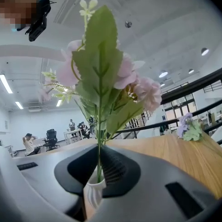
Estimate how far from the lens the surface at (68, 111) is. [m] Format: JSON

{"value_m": 5.075}

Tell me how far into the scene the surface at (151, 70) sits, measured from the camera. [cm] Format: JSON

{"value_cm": 430.9}

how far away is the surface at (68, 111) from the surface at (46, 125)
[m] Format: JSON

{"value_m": 2.077}

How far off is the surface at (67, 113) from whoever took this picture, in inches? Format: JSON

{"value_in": 196.1}

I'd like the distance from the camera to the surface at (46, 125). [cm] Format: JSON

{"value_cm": 371.0}

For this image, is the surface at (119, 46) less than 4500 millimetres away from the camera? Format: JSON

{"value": true}

